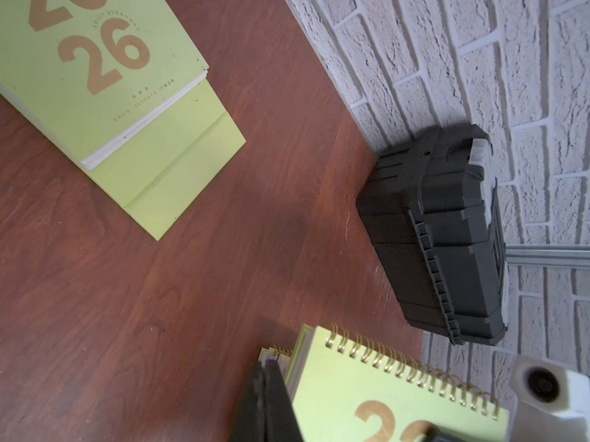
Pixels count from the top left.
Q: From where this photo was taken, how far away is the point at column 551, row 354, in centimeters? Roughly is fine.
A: 66
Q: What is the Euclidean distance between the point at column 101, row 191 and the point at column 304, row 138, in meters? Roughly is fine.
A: 0.28
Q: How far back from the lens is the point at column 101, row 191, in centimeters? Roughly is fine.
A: 19
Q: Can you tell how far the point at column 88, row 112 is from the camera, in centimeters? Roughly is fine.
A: 17
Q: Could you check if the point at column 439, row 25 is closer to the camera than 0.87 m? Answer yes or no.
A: Yes
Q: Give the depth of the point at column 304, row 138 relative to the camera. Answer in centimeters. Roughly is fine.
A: 39
